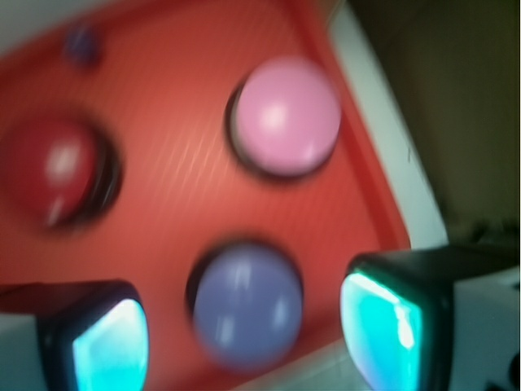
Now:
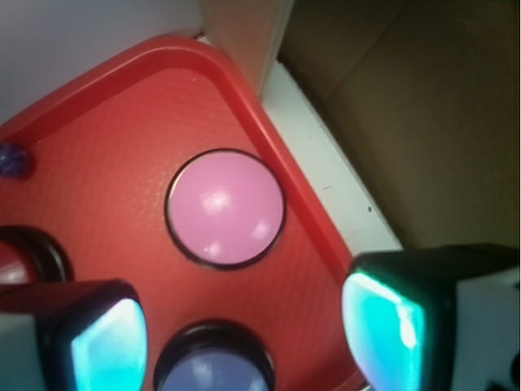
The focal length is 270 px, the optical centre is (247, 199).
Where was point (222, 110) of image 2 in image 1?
[288, 40]
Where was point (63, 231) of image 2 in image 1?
[120, 125]
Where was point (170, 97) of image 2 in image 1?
[241, 20]
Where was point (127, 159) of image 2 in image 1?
[192, 68]
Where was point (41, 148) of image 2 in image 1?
[111, 45]
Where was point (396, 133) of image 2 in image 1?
[451, 81]
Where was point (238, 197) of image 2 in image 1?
[299, 109]
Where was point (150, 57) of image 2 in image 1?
out of view
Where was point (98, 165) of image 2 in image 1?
[163, 69]
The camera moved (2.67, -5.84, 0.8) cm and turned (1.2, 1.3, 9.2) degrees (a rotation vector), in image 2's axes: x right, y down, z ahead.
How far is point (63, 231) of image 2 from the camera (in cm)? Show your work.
Match in image 1: (120, 125)
Lens distortion: too large to triangulate
Depth by eye ≈ 18.7 cm
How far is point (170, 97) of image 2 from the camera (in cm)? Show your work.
Match in image 1: (241, 20)
Lens distortion: too large to triangulate
Depth by eye ≈ 20.4 cm
